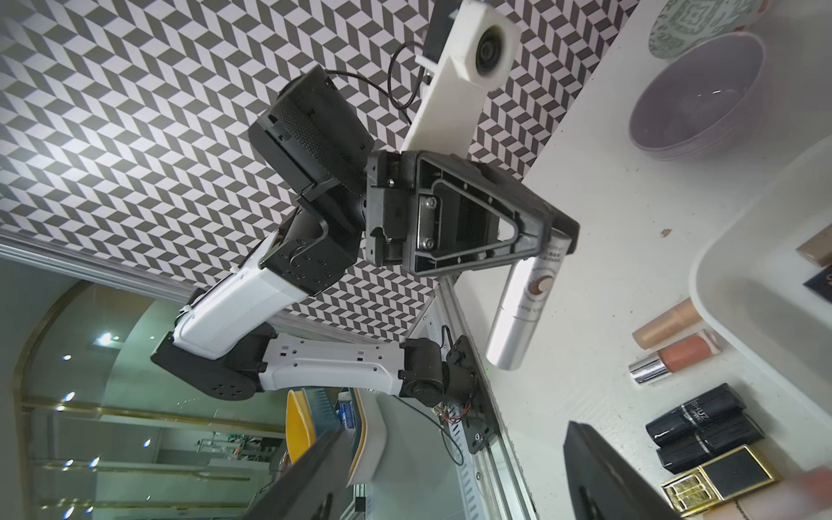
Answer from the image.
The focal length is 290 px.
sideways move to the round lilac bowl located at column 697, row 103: Right by 28.8 centimetres.
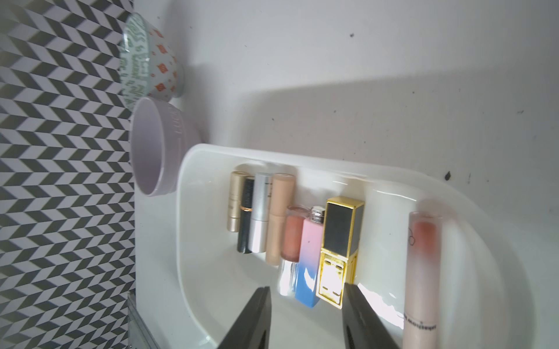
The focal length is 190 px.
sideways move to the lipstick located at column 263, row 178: Left by 3.3 centimetres.
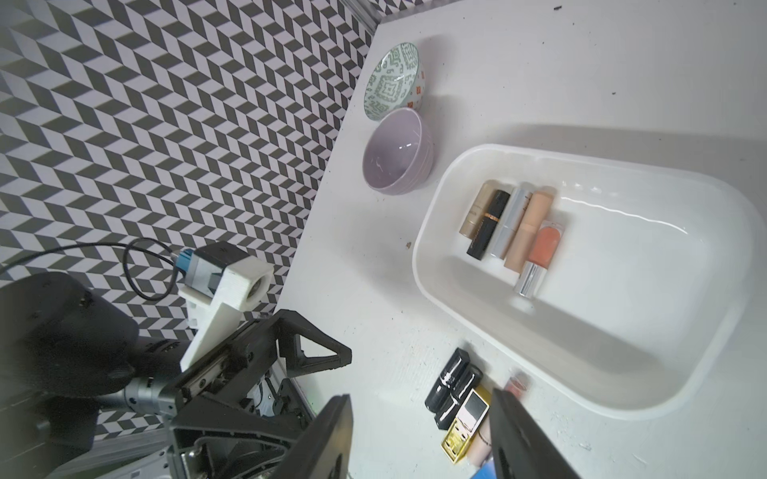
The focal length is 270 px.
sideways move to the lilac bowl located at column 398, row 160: Left by 1.0 centimetres.
